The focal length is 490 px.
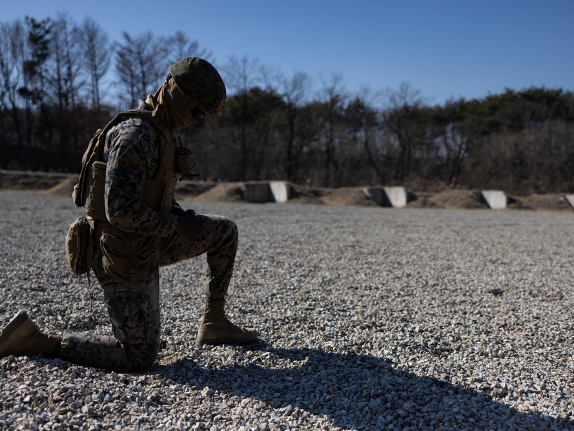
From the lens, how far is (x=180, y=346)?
11.2 feet

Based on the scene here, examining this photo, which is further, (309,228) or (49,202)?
(49,202)

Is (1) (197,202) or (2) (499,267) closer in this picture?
(2) (499,267)

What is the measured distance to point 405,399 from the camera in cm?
264

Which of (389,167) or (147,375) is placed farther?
(389,167)

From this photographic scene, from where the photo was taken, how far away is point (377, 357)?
3.28 metres

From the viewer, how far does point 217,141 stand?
96.5 feet

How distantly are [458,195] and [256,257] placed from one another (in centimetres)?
1542

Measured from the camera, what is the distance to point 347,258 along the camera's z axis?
7305 millimetres

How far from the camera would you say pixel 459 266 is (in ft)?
22.3

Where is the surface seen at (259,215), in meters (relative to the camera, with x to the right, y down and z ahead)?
(-0.78, 0.00, 14.17)

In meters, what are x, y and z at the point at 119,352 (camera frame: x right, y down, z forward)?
(-0.96, 0.78, 2.79)

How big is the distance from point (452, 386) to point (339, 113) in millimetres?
28102

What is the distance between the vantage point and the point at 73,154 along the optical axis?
106ft

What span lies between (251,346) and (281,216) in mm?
10739

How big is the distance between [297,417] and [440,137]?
3046 centimetres

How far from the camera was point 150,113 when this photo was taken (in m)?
2.76

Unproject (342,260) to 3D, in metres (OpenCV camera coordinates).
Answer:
(0.79, 0.65, 7.06)

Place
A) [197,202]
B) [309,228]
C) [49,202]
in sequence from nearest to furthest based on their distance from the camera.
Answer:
[309,228]
[49,202]
[197,202]

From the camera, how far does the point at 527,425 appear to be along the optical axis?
7.81 ft

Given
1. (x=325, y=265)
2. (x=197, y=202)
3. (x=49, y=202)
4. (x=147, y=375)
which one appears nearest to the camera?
(x=147, y=375)

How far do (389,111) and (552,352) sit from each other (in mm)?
27775

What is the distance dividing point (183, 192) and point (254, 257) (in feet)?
46.5
